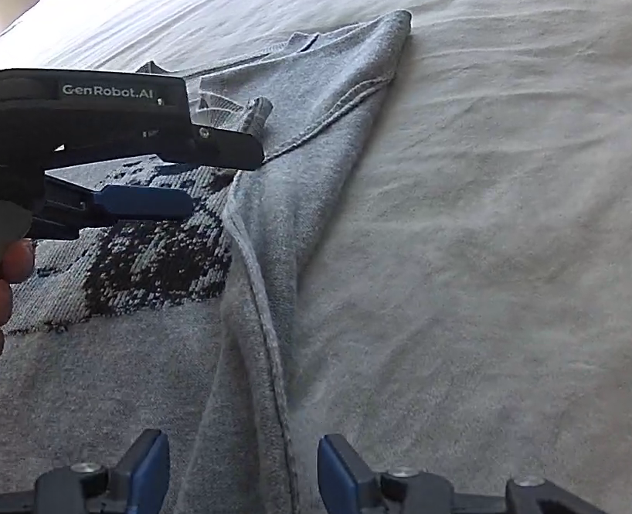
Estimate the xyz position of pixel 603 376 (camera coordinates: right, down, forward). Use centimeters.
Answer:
(9.2, 3.6, 16.4)

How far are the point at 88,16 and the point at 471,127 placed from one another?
3.313ft

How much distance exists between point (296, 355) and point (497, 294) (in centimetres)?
7.8

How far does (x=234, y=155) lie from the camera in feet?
0.76

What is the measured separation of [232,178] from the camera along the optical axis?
0.31 meters

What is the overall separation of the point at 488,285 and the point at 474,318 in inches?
0.68

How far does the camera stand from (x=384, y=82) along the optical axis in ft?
1.14

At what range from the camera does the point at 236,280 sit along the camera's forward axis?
240 millimetres

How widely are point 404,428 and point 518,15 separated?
1.084 feet

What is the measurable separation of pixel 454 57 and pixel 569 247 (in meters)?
0.20

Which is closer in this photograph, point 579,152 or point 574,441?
point 574,441

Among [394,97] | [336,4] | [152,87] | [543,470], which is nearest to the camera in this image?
[543,470]

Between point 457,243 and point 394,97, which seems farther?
point 394,97

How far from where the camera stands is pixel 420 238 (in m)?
0.24

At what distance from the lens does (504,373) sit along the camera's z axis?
178mm

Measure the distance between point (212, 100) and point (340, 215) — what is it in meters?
0.19

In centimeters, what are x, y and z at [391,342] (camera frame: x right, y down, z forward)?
(2.7, 3.0, 20.3)

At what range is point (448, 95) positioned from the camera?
324 millimetres

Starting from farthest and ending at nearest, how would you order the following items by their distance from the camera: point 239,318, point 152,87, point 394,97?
point 394,97 → point 239,318 → point 152,87

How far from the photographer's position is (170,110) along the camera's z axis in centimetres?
19.2

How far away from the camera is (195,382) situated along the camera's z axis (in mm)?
209

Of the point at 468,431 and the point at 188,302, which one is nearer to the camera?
the point at 468,431

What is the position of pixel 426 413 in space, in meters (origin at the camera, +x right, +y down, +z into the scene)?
(0.036, 0.049, 0.176)
